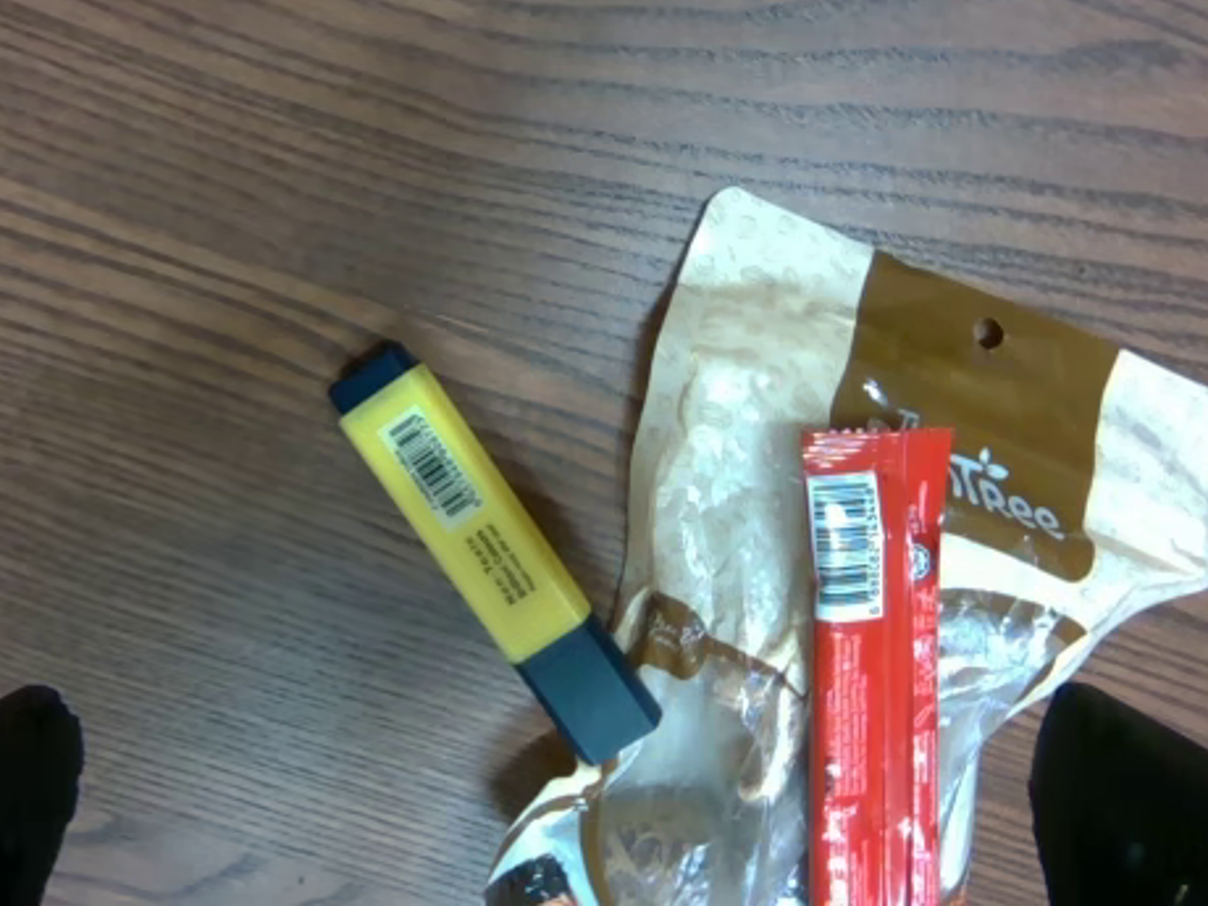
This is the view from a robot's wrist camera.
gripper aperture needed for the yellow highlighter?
24 millimetres

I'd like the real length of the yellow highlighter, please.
116 millimetres

